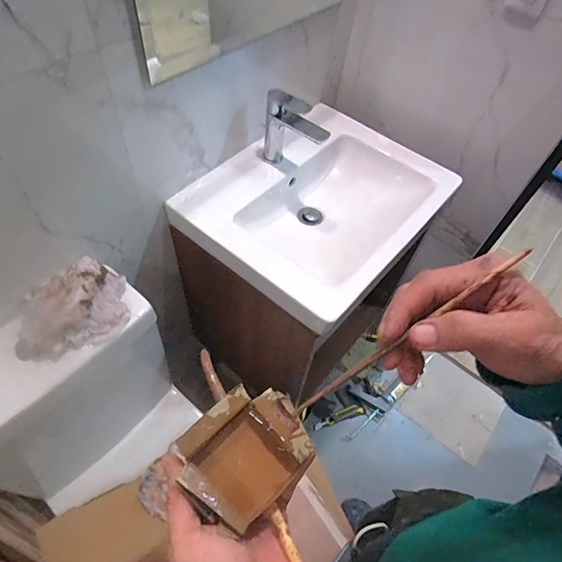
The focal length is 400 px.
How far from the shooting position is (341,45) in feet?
3.516

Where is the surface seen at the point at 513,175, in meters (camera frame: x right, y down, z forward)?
(0.610, -0.275, 1.055)

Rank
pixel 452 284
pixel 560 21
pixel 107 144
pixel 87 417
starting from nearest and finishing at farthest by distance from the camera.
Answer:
pixel 452 284
pixel 107 144
pixel 560 21
pixel 87 417

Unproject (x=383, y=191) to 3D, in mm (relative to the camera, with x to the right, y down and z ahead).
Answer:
(252, -218, 986)

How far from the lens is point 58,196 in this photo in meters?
0.653

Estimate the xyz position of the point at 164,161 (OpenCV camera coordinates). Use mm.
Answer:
(-234, -240, 808)

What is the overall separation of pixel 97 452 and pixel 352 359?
996 millimetres

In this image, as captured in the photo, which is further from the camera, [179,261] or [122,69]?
[179,261]

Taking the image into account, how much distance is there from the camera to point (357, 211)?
3.257 feet

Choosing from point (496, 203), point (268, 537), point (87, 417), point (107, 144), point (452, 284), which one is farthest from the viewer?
point (496, 203)

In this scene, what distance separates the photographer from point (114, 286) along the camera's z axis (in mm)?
754

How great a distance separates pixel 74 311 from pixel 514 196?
1.111 meters

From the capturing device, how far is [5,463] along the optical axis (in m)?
0.884

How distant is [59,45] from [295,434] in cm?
55.9

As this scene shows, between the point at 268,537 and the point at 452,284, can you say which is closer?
the point at 452,284

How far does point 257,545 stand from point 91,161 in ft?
2.066

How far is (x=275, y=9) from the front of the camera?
3.909 feet

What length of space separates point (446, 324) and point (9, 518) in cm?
98.4

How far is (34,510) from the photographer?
0.881 m

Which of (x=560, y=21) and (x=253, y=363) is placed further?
(x=253, y=363)

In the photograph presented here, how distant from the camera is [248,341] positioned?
3.558 ft

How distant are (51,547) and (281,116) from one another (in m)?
0.942

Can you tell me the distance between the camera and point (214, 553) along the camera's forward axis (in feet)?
0.831
